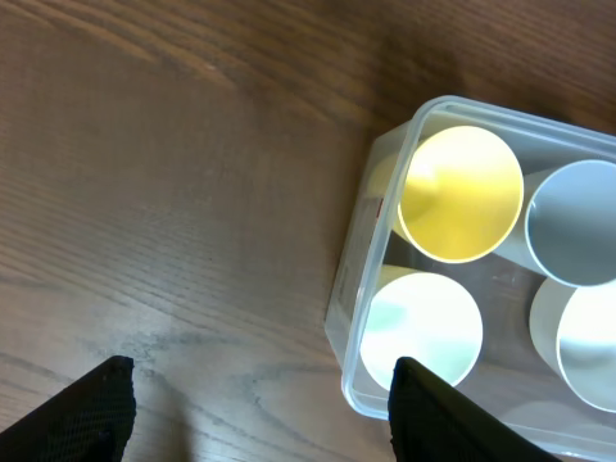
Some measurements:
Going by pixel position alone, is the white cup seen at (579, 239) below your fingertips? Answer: no
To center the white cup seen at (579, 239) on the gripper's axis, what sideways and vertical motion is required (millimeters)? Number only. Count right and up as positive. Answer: [215, -53]
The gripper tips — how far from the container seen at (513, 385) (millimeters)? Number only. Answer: 353
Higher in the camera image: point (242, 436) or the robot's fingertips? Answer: the robot's fingertips
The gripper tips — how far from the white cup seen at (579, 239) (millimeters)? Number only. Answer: 282
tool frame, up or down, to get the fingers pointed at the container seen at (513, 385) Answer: down
